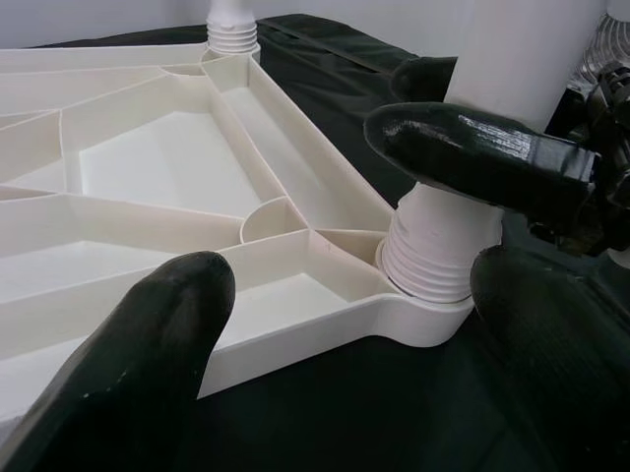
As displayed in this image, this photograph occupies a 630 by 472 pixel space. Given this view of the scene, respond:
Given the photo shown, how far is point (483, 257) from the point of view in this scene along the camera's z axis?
94 mm

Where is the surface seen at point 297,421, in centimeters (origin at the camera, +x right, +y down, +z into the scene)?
(-0.9, 7.9, 16.9)

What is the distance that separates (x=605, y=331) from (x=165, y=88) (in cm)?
33.8

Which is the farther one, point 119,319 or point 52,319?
point 52,319

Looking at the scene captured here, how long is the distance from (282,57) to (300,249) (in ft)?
1.161

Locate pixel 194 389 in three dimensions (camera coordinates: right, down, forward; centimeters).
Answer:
(-2.3, 2.9, 7.4)

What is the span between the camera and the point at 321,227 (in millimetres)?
237

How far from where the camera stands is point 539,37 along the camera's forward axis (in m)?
0.108

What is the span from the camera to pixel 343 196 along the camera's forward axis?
244 millimetres

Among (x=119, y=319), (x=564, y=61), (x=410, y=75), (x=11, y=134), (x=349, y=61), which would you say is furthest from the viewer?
(x=349, y=61)

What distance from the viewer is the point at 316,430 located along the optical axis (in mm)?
168

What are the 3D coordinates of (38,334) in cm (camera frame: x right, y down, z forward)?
(-11.8, 4.2, 16.6)

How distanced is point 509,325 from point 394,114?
0.068 meters

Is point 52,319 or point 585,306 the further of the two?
point 52,319

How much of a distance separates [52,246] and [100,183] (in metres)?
0.061

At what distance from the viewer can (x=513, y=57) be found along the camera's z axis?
0.112m

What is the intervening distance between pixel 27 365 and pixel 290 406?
0.111 meters

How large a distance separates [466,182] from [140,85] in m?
0.283

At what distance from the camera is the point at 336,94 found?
401 millimetres

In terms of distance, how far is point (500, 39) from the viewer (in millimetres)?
112

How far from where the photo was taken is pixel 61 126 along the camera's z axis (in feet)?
0.842

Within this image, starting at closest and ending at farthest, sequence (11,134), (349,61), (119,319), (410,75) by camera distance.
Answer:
(119,319) < (410,75) < (11,134) < (349,61)

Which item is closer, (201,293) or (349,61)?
(201,293)
